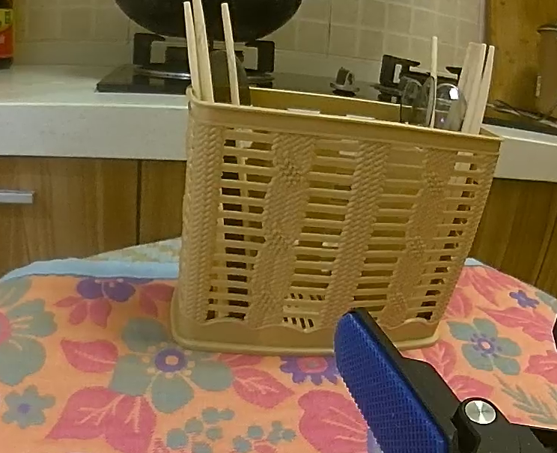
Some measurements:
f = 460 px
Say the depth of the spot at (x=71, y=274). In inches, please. Close to 12.1in.
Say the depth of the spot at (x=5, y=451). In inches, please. Close to 6.5in.
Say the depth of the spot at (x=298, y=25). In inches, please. Close to 38.4in.
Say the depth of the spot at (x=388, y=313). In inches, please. Close to 11.2in.
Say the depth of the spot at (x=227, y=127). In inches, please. Close to 8.5in.
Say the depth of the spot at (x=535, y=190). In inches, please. Close to 22.8in.
